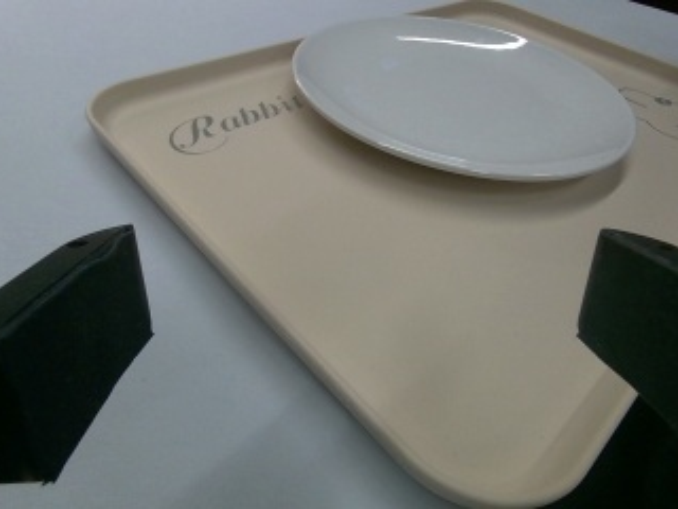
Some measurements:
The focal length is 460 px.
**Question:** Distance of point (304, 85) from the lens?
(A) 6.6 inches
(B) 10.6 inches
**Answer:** B

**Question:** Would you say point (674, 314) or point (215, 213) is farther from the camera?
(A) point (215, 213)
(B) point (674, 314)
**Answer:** A

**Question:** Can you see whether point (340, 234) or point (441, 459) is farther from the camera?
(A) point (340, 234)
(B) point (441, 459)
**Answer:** A

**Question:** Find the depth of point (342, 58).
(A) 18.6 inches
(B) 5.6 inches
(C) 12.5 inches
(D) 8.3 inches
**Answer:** C

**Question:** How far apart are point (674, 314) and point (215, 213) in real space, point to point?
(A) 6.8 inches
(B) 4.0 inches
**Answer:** A

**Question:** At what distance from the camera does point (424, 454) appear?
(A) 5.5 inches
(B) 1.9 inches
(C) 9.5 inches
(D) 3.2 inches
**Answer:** A

